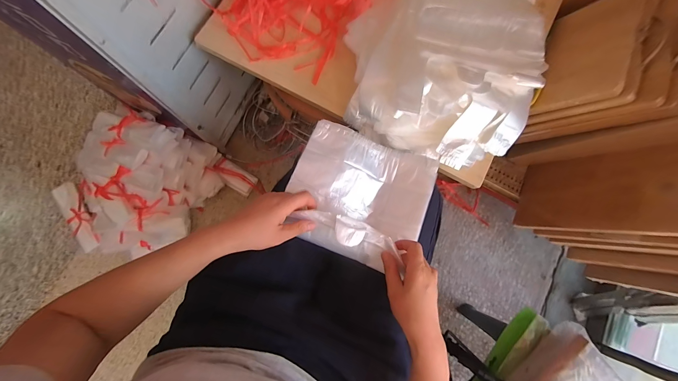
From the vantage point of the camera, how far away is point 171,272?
0.37m

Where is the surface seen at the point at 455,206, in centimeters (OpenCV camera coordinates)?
(38.4, 5.2, 94.7)

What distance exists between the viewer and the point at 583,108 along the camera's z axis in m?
0.55

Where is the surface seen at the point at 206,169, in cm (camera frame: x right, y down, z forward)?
(-40.6, -6.4, 87.9)

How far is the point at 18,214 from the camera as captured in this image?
0.92m

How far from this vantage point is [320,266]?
0.52 meters

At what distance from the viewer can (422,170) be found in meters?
0.47

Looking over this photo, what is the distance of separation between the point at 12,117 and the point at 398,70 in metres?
1.31

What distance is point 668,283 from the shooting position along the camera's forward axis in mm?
660

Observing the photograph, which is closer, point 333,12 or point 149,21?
point 149,21

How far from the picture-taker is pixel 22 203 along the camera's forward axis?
0.92 metres

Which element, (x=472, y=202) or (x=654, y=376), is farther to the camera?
(x=472, y=202)

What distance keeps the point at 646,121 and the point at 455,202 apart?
497 millimetres

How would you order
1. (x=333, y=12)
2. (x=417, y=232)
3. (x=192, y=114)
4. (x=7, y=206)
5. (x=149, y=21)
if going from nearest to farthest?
(x=417, y=232) < (x=149, y=21) < (x=333, y=12) < (x=192, y=114) < (x=7, y=206)

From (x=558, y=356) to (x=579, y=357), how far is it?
0.095ft

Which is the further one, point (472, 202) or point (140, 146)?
point (472, 202)

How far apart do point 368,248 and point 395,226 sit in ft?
0.21

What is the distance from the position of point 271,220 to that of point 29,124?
1130 mm

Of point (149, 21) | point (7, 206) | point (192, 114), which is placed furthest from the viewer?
point (7, 206)

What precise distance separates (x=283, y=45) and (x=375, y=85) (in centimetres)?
23.3

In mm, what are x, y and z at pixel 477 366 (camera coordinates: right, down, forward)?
(236, 300, 489)

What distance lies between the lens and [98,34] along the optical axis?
447 millimetres

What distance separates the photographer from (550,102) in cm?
59.3
